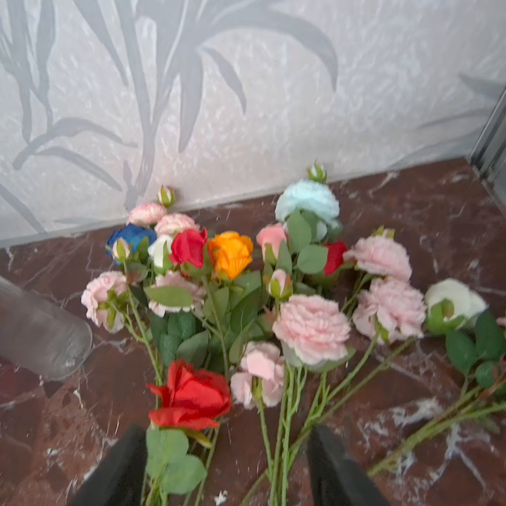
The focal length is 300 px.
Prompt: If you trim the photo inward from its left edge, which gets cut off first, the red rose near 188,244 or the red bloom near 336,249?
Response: the red rose

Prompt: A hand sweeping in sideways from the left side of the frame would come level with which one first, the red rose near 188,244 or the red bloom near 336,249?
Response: the red rose

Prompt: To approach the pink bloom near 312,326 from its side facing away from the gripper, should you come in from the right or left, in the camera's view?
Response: right

